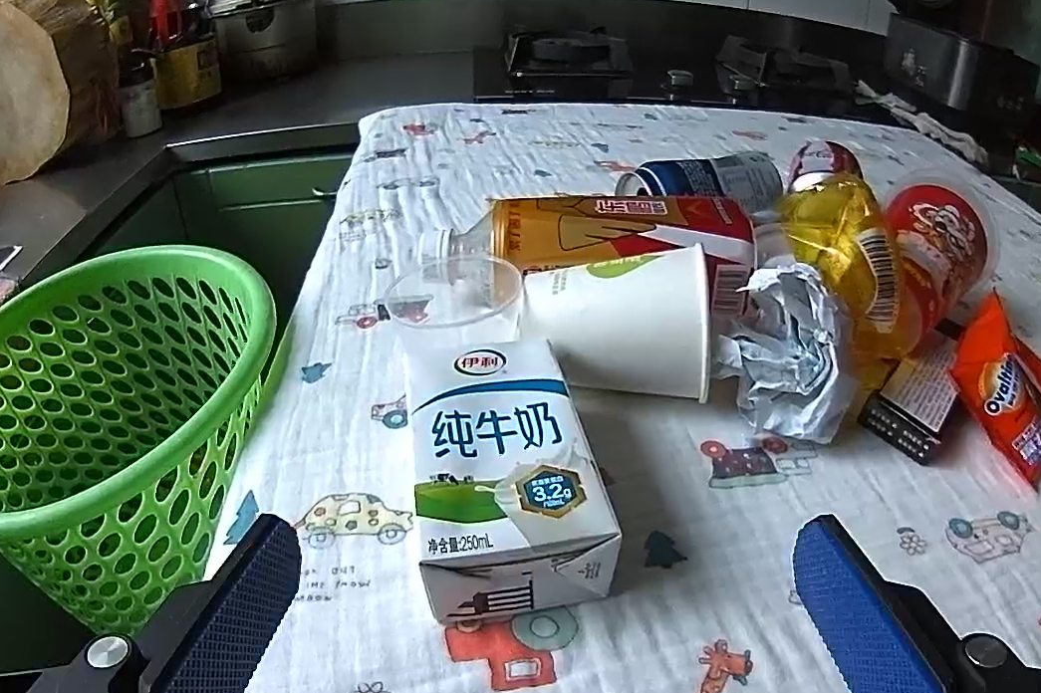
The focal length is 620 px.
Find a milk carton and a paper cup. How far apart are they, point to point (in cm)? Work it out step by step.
Milk carton: pixel (517, 529), depth ≈ 18.3 cm
Paper cup: pixel (628, 327), depth ≈ 26.0 cm
Offset across the image ≈ 7.7 cm
Depth offset = 26.0 - 18.3 = 7.7 cm
Straight-line distance = √(offset across the image² + depth offset²) = √(7.7² + 7.7²) = 10.9 cm
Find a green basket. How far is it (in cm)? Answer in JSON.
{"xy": [80, 434], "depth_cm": 38.9}
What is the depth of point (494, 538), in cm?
17.9
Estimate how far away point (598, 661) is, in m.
0.186
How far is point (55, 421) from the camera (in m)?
0.367
